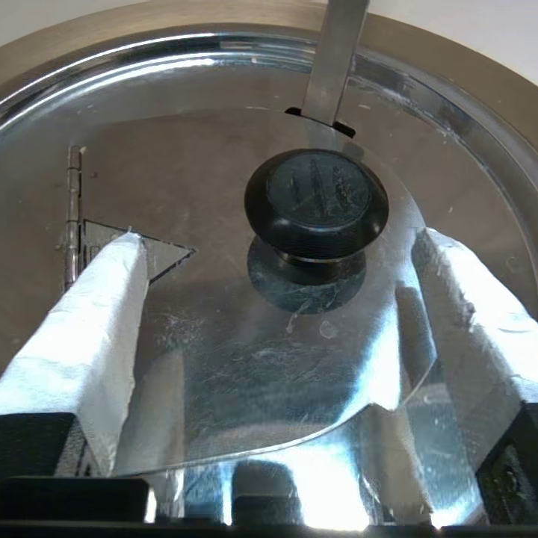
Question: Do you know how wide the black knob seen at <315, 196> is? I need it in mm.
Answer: roughly 42 mm

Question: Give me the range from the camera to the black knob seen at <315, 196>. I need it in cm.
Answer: 14.3 cm, roughly.

